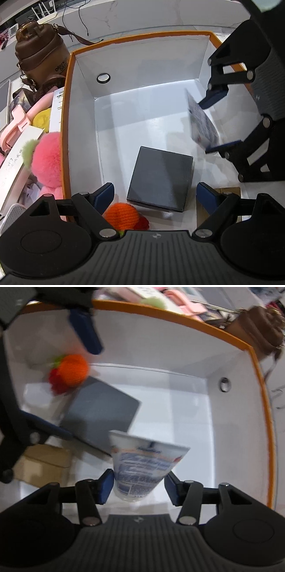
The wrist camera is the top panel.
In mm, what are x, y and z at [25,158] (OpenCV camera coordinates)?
(-167, 21, 189)

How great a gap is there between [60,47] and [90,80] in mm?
120

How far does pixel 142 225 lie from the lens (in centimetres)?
18.3

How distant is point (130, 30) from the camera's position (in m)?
1.084

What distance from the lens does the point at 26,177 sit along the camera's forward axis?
20.2 centimetres

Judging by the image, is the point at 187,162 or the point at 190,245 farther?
the point at 187,162

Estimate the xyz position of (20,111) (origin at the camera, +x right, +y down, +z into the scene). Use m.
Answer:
(-0.244, -0.061, 0.256)

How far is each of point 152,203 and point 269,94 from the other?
165mm

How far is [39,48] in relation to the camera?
0.720ft

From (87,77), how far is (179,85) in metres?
0.165

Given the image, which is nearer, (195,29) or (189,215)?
(189,215)

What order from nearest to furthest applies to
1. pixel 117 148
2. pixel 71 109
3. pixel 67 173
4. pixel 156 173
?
pixel 67 173 < pixel 71 109 < pixel 156 173 < pixel 117 148

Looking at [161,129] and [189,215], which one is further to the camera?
[161,129]

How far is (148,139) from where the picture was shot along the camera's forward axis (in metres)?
0.251

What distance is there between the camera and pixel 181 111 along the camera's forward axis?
0.266m

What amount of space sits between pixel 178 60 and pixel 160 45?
1.82 inches

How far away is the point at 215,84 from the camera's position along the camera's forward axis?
0.152 metres

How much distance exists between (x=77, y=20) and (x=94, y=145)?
1.178 metres

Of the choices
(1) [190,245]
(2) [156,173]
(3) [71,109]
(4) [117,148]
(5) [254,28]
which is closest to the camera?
(1) [190,245]

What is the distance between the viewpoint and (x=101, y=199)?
0.114m

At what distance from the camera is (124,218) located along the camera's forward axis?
0.579 ft

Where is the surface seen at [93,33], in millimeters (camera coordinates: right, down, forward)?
(-396, -847, 1025)

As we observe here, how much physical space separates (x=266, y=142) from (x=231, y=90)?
119 mm
